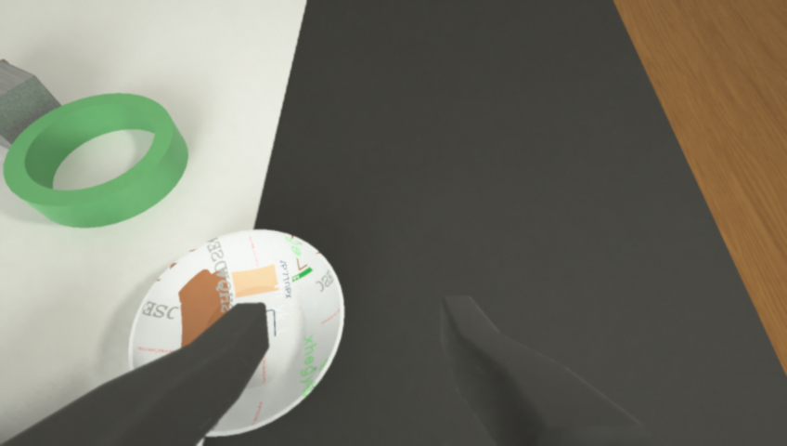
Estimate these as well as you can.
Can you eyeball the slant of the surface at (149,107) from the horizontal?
0 deg
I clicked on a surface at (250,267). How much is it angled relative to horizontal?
44 deg
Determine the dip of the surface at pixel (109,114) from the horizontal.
90 deg
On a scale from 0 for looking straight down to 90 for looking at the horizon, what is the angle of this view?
33 deg
